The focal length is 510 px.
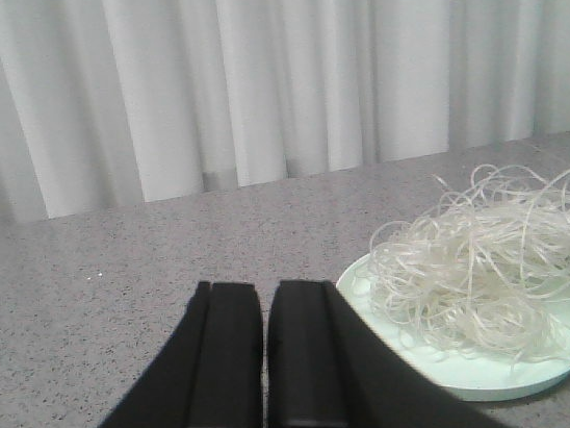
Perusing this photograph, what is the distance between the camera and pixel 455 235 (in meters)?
0.381

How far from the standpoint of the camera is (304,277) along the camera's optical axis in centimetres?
49.1

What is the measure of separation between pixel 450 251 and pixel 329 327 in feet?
0.984

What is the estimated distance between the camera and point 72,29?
0.636 meters

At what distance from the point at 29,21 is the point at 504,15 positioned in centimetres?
61.3

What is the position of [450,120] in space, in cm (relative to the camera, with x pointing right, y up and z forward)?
(24.1, 13.6, 75.1)

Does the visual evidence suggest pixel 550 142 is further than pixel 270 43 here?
Yes

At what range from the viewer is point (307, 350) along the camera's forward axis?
91 mm

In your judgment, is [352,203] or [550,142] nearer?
[352,203]

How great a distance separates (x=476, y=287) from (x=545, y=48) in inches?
19.93

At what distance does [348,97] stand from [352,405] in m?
0.653

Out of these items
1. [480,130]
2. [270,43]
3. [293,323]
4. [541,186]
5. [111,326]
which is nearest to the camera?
[293,323]

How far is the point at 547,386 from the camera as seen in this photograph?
13.07 inches

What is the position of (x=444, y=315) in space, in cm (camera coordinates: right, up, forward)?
(11.6, -7.3, 37.9)

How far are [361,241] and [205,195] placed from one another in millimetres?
260

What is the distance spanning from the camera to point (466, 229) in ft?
1.265

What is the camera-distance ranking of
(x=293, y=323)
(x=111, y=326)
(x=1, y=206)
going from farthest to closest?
1. (x=1, y=206)
2. (x=111, y=326)
3. (x=293, y=323)

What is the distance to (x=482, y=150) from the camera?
74.4cm

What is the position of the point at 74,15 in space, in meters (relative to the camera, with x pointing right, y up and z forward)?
(-0.264, 0.249, 0.629)

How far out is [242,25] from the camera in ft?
2.085

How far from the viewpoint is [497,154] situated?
725 mm

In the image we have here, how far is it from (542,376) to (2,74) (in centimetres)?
66.6

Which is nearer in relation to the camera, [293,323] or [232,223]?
[293,323]
